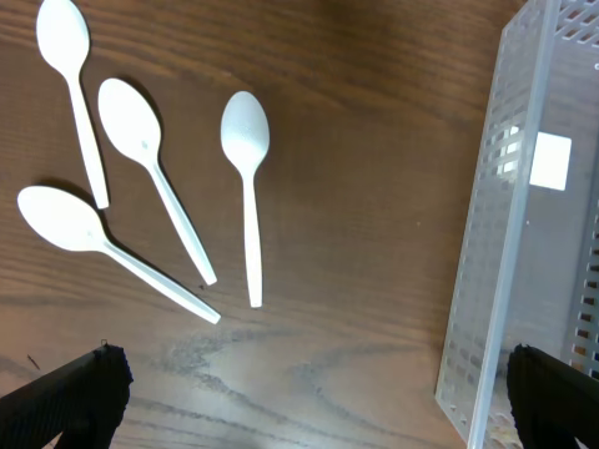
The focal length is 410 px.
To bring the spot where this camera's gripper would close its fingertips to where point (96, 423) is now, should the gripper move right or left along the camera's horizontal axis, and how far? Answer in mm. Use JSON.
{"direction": "left", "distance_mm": 45}

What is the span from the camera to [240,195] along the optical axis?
0.320 metres

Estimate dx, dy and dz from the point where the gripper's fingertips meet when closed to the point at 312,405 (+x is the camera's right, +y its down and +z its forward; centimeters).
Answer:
(0.8, 10.9, 22.3)

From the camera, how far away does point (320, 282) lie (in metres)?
0.321

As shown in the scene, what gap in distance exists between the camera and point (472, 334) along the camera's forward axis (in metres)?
0.280

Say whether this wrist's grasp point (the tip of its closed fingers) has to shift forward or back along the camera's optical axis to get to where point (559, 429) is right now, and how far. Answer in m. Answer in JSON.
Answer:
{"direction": "back", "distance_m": 0.018}

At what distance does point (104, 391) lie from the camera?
87mm

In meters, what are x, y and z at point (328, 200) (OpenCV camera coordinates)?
(0.024, -0.019, 0.323)

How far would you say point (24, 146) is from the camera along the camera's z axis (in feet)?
1.022

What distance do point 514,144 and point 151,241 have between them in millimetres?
269

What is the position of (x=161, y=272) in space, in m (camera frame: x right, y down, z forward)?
(-0.106, 0.037, 0.316)

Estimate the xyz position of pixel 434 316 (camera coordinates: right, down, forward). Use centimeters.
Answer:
(11.0, 7.5, 32.5)

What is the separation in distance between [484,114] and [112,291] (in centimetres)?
33.1

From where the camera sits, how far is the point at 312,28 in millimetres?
326

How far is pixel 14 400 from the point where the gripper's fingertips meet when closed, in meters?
0.057

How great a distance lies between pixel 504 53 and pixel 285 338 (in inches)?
11.30

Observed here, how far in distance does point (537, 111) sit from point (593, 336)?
0.189m

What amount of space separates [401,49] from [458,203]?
5.35 inches

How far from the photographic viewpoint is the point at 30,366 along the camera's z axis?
0.308m

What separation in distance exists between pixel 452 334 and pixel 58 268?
0.307 m

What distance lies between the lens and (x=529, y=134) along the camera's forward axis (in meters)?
0.244

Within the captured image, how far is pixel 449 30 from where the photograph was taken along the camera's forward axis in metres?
0.333
